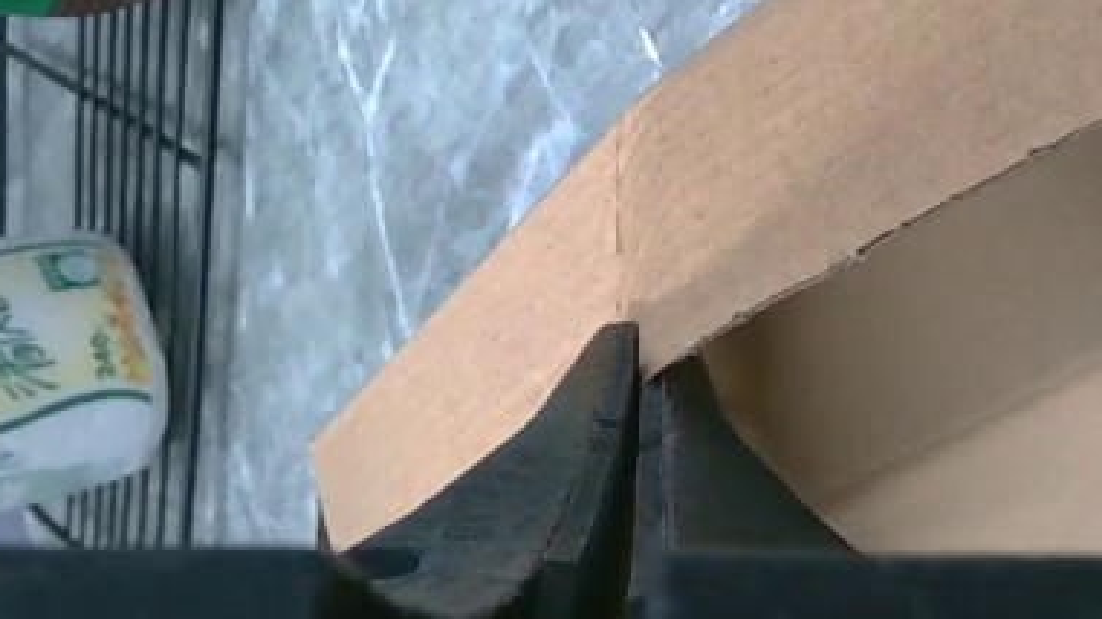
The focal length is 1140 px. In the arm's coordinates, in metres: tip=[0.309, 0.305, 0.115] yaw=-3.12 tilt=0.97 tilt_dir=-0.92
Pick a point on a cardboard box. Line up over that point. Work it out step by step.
Cardboard box: at (1077, 224)
Going straight down, the gripper lands at: (983, 259)
Error right in the image: about 0.017 m
Error up in the image: about 0.009 m
Image right, in the arm's axes = (cos(yaw), sin(yaw)) = (cos(-3.12), sin(-3.12)) = (-1.000, -0.022)
Image up, in the arm's axes = (-sin(yaw), cos(yaw)) = (0.022, -1.000)
Move = error right * image right + error up * image up = 0.017 * (-1.000, -0.022) + 0.009 * (0.022, -1.000) = (-0.017, -0.009) m
Target = tip + move = (0.309, 0.305) + (-0.017, -0.009) = (0.292, 0.296) m
Distance to move = sqrt((-0.017)^2 + (-0.009)^2) = 0.019 m
Already lined up (within 0.02 m)? 0.019 < 0.02, so yes
